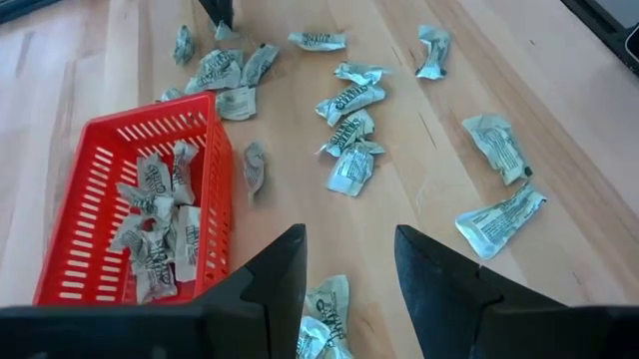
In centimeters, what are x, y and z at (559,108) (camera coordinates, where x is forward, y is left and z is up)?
(23.4, -17.3, 5.5)

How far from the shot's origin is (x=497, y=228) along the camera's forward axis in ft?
0.659

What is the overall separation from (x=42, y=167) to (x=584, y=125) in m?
0.477

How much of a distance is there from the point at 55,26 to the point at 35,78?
9.3 cm

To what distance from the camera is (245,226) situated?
24.7 centimetres

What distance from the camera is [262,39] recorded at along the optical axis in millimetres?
334

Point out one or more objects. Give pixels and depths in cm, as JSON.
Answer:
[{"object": "packet", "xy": [324, 319], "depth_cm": 20.0}]

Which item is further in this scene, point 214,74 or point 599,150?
point 214,74

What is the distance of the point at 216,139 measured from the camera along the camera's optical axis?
233mm

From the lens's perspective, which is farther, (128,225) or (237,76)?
(237,76)

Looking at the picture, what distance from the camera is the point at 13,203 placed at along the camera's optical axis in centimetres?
31.0

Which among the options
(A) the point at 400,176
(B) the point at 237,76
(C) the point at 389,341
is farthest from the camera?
(B) the point at 237,76

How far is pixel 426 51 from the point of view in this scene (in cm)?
28.1

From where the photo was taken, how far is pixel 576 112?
22.9 cm

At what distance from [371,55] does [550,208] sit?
0.618 feet

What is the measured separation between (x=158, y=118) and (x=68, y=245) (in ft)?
0.355

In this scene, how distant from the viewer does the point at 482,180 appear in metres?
0.223

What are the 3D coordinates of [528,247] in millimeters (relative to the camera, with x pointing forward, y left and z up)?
(200, -128, -40)
